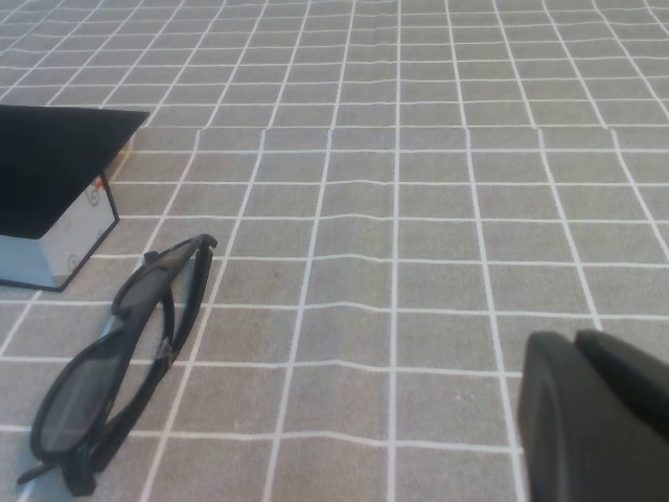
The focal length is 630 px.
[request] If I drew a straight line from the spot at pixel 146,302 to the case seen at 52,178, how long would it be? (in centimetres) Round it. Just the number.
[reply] 12
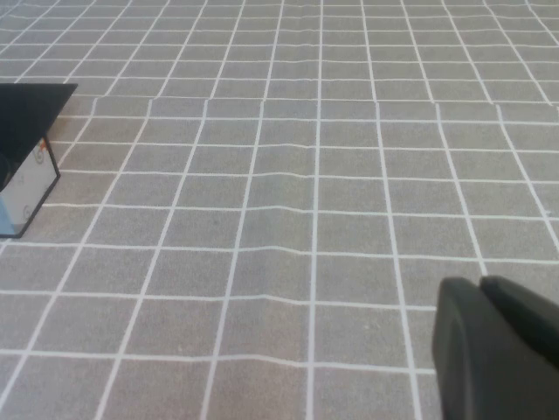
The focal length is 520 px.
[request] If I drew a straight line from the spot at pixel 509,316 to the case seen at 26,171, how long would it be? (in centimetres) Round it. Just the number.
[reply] 32
